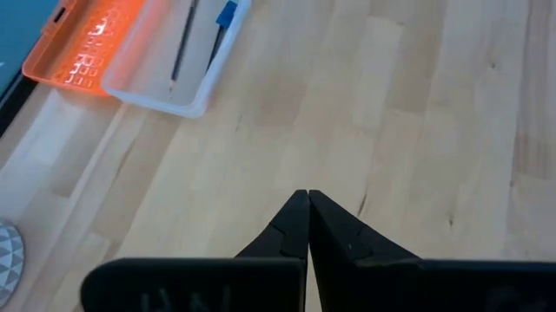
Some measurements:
What's the camera depth reading for the spot at pixel (338, 152)?
Approximately 31.8 cm.
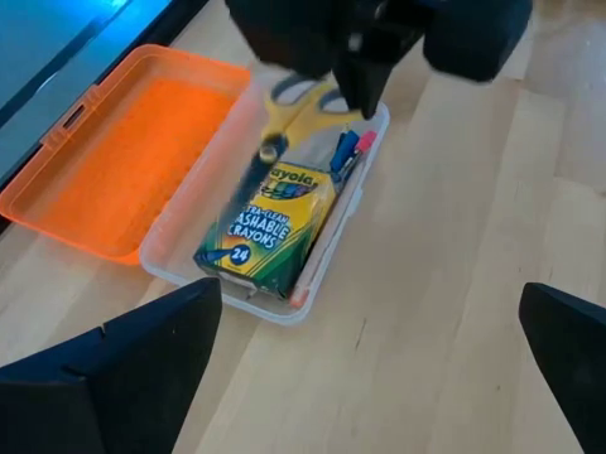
What's the camera depth reading for the green-yellow crayon box at (269, 226)?
Approximately 30.5 cm.
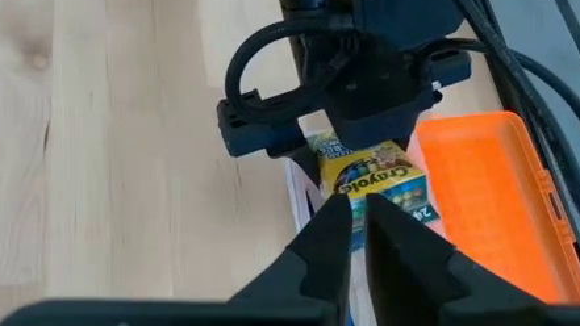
What's the camera depth reading for the orange lid at (493, 209)?
Approximately 44.5 cm.
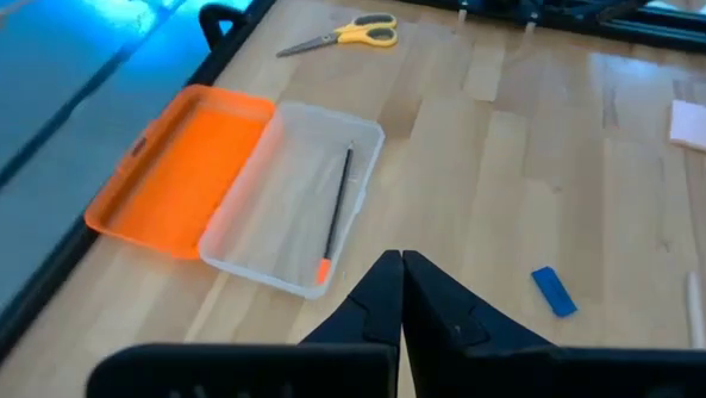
What's the camera depth reading for the dark pen at (337, 212)?
Approximately 42.6 cm.
